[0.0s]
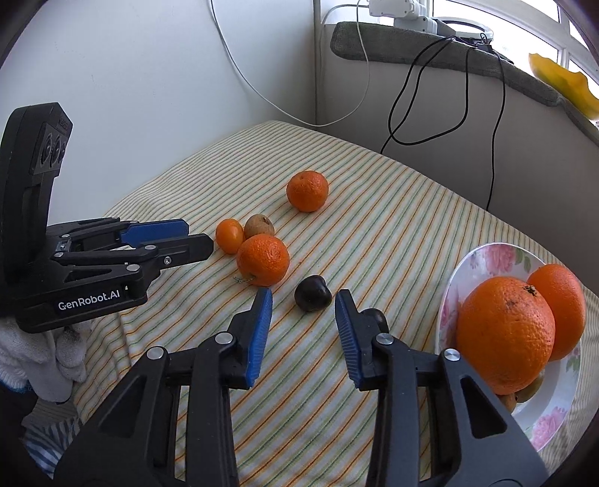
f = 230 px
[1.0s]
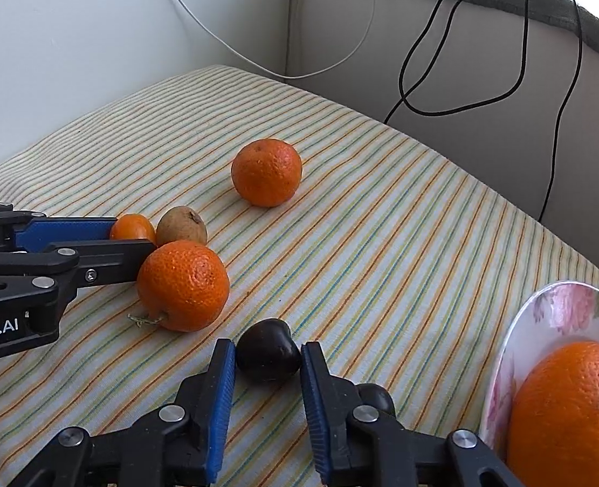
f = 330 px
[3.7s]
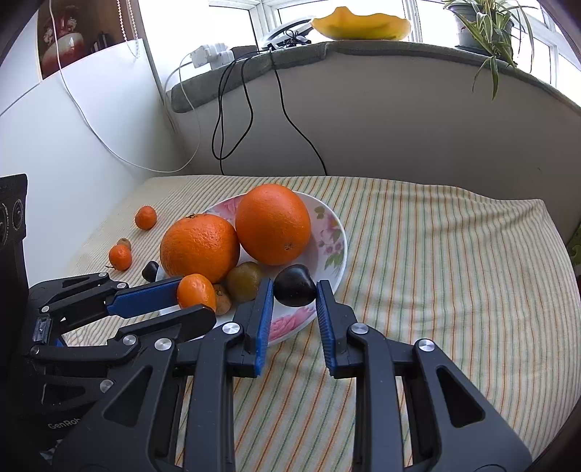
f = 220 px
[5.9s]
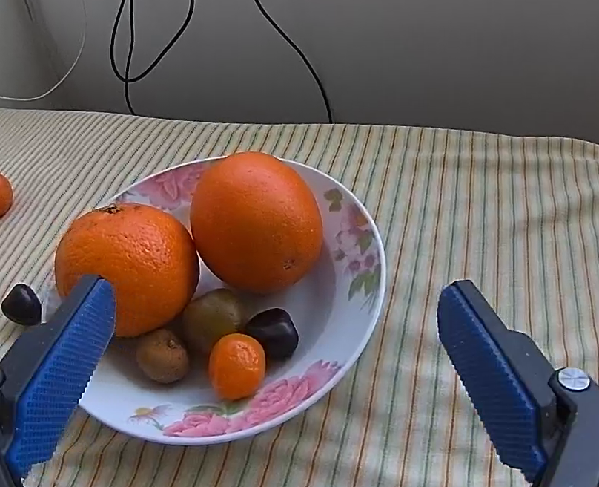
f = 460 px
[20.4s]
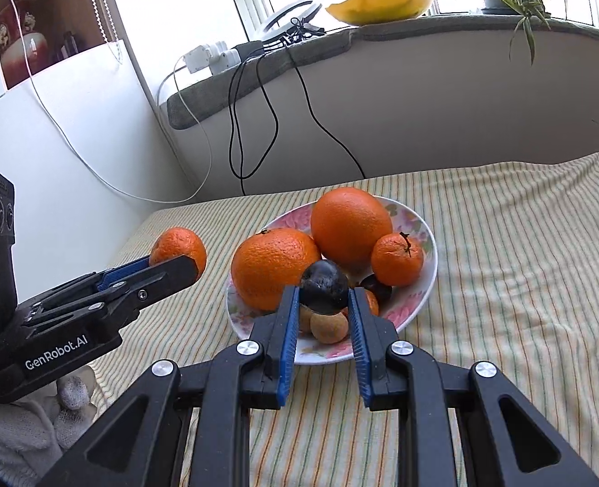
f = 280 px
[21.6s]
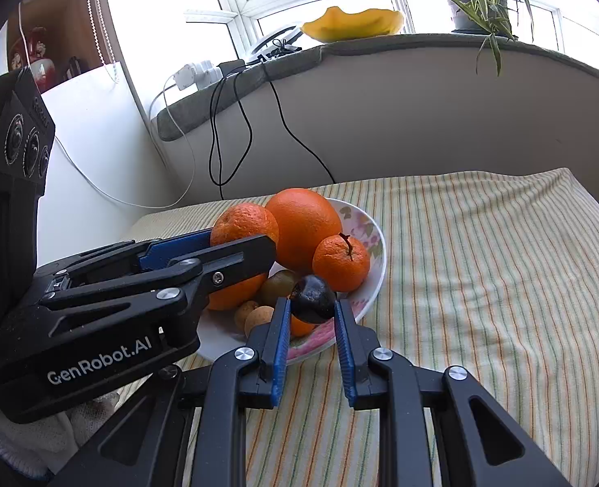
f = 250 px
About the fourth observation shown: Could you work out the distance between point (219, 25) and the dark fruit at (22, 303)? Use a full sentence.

As the crow flies, point (219, 25) to the dark fruit at (22, 303) is 34.6 centimeters.

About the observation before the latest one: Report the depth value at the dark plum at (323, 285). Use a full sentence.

The distance from the camera to the dark plum at (323, 285) is 11.8 centimeters.

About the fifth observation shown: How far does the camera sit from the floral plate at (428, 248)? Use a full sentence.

The camera is separated from the floral plate at (428, 248) by 19.4 centimeters.

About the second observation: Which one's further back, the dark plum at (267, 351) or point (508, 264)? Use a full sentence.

Of the dark plum at (267, 351) and point (508, 264), the one farther from the camera is point (508, 264).

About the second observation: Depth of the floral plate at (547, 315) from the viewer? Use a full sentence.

Seen from the camera, the floral plate at (547, 315) lies at a depth of 12.1 centimeters.

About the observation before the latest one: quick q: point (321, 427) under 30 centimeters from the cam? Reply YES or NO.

YES

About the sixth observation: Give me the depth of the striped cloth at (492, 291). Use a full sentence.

Measured from the camera, the striped cloth at (492, 291) is 14.1 centimeters away.

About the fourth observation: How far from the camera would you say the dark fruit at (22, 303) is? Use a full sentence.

The distance from the camera to the dark fruit at (22, 303) comes out to 23.6 centimeters.

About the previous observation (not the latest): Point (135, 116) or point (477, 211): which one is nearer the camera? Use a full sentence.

Point (135, 116) and point (477, 211) differ in depth, and the closer of them is point (477, 211).

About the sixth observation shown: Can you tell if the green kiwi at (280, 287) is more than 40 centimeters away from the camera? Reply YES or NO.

NO

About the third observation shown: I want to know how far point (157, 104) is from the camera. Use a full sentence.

The distance from the camera to point (157, 104) is 45.7 centimeters.

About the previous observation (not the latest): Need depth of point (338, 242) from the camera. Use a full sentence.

The photo places point (338, 242) at a depth of 20.7 centimeters.

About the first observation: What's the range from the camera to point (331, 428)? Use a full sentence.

From the lens, point (331, 428) is about 9.5 centimeters away.

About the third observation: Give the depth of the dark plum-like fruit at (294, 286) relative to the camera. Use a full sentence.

From the lens, the dark plum-like fruit at (294, 286) is about 11.3 centimeters away.

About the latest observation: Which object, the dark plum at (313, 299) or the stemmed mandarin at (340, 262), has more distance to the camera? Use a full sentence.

Between the dark plum at (313, 299) and the stemmed mandarin at (340, 262), the greater distance from the camera belongs to the stemmed mandarin.

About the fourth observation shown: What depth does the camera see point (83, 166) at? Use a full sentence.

Along the camera's viewing axis, point (83, 166) is 34.3 centimeters out.

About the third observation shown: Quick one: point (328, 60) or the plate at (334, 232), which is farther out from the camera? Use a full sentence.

Of the plate at (334, 232) and point (328, 60), the more distant from the viewpoint is point (328, 60).

